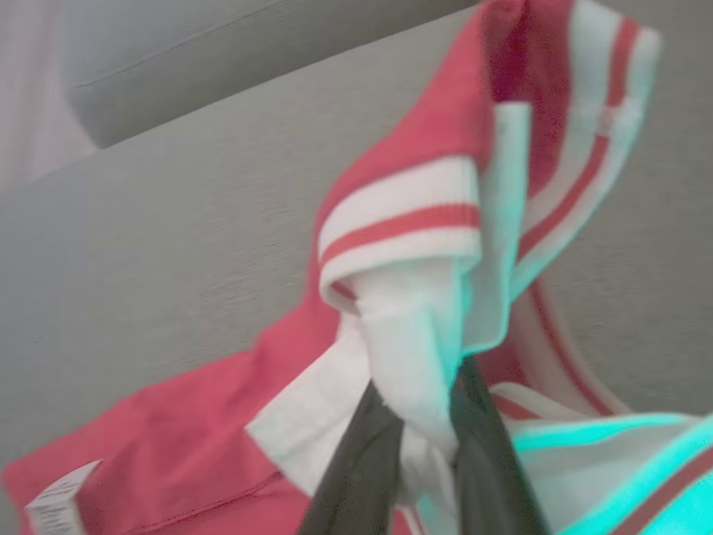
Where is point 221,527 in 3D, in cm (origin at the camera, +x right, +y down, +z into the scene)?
(-7.4, 14.3, 23.1)

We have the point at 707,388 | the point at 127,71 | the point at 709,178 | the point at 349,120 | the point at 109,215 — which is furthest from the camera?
the point at 127,71

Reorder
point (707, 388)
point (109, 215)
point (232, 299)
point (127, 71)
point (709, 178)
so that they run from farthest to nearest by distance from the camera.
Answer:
1. point (127, 71)
2. point (109, 215)
3. point (232, 299)
4. point (709, 178)
5. point (707, 388)

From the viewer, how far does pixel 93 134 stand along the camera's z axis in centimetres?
60.8

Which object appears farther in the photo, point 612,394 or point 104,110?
point 104,110

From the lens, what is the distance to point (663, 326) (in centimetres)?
19.9

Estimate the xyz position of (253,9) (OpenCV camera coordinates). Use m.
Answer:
(-0.107, -0.275, 0.503)

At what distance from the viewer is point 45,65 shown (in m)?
1.34

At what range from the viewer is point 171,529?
0.24m

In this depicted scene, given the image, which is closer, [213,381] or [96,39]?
[213,381]

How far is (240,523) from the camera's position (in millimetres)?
228

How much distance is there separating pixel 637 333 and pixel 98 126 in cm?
64.9

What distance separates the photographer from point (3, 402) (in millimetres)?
337

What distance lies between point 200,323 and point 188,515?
0.381 ft

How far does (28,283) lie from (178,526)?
9.96 inches

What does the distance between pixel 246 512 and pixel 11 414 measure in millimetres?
216

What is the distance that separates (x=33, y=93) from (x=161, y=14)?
1037 millimetres

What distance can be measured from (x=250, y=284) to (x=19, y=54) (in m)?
1.59

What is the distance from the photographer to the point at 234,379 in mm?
254

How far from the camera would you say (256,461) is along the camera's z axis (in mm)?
230

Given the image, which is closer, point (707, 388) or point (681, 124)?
point (707, 388)

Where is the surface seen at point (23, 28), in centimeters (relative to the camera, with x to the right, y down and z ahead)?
(-101.0, -72.5, 148.9)

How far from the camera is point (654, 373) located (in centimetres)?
19.2
